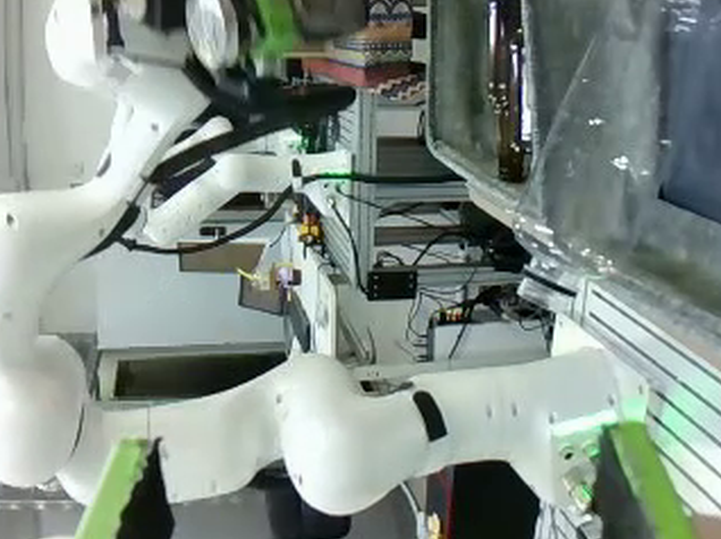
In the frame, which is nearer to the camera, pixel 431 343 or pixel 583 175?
pixel 583 175

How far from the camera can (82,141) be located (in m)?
5.645

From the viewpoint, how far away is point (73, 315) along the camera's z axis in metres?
6.179

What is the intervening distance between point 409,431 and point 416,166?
4.958ft

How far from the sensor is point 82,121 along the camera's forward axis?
559.7 centimetres

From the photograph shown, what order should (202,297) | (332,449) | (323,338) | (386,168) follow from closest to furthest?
(332,449) → (386,168) → (323,338) → (202,297)

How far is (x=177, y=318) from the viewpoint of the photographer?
636.5 centimetres

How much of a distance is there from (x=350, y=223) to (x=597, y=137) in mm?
1765

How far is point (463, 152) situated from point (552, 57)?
305 mm

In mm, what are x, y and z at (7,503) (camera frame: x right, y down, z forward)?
(-1959, 1335, 4128)

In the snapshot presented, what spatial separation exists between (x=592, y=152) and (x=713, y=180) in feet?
0.341

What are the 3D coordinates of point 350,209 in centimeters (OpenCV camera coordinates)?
(-2.9, -17.2, 232.0)

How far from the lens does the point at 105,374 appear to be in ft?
20.744

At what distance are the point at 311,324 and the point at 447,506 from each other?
75.7 centimetres

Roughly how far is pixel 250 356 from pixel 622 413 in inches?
229.79

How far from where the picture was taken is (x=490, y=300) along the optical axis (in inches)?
99.09

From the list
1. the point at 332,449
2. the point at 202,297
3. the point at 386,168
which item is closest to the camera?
the point at 332,449

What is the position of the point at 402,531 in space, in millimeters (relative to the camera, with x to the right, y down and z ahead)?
(230, 1455, 4350)

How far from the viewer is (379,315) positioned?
8.237 feet

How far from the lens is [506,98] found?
0.866 meters

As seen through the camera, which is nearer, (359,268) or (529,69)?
(529,69)

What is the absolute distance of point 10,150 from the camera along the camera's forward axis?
5286 millimetres

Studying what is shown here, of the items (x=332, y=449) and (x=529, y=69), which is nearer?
(x=529, y=69)
